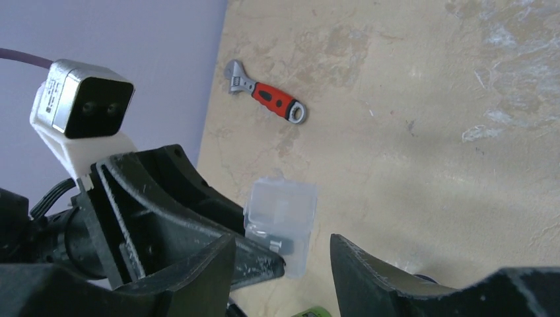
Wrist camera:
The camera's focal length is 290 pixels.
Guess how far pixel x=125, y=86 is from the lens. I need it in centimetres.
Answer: Looks like 19.1 centimetres.
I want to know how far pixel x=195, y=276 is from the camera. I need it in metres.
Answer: Depth: 0.082 metres.
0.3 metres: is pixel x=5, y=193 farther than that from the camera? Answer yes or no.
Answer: No.
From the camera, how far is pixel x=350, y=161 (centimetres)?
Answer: Around 36.6 centimetres.
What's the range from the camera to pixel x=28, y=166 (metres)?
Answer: The camera is 0.499 metres from pixel x=28, y=166.
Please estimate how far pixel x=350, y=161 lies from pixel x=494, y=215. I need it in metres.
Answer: approx 0.160 metres
